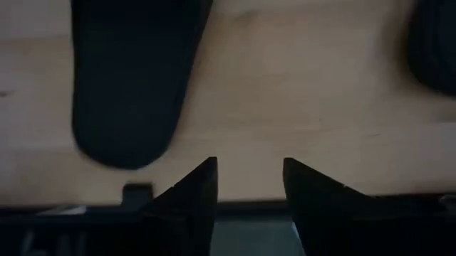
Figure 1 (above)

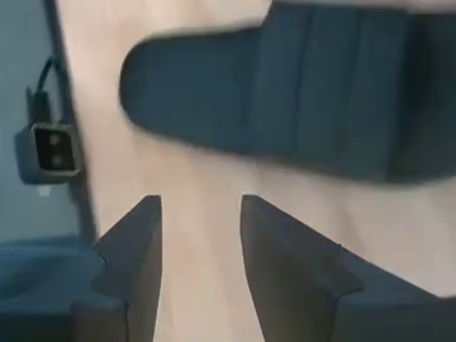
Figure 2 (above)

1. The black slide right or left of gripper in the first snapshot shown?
left
